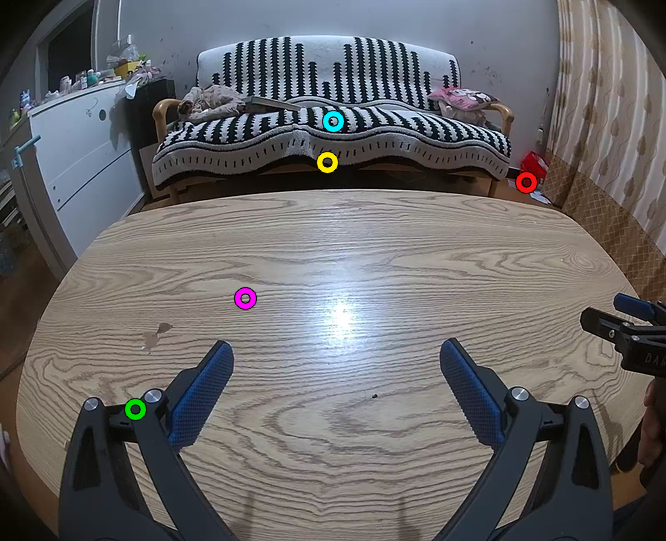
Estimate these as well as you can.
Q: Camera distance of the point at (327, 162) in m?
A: 0.923
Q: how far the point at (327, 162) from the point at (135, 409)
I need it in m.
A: 0.984
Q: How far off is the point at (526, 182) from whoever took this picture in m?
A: 1.779
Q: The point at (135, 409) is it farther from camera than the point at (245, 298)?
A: no
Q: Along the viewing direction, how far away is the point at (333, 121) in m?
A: 0.867
